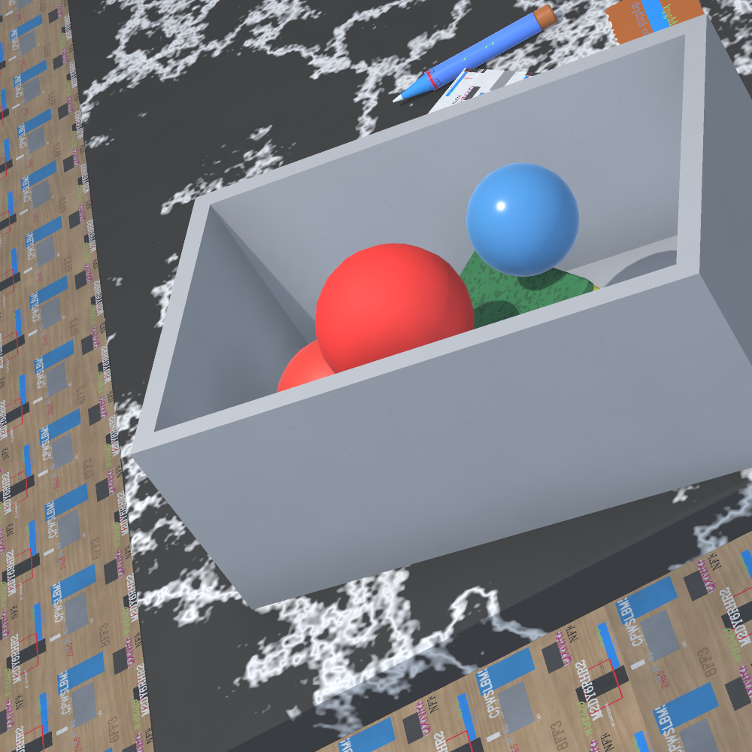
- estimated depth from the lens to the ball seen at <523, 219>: 1.27 m.
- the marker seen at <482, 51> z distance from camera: 1.59 m.
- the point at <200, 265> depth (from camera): 1.37 m.
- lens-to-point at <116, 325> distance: 1.59 m.
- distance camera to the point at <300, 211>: 1.39 m.
